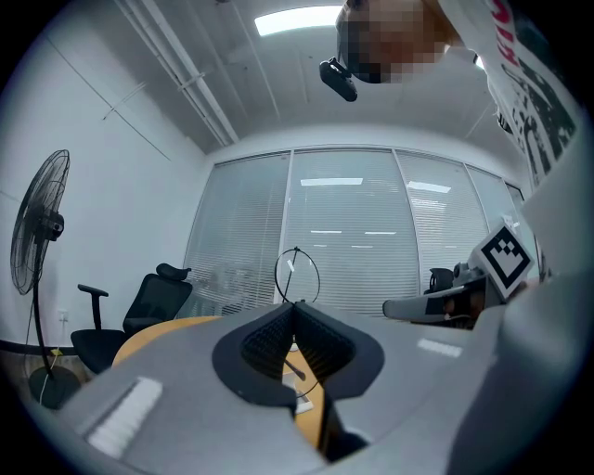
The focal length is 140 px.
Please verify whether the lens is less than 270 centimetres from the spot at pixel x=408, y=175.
yes

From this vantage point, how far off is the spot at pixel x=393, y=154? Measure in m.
~1.176 metres

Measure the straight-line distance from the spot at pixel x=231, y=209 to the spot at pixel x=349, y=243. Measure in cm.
~117.4 centimetres

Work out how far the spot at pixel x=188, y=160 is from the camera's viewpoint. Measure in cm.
~143.2 centimetres

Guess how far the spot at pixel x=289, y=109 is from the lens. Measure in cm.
~175.6 centimetres

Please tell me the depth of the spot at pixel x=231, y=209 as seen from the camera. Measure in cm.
~137.1 centimetres

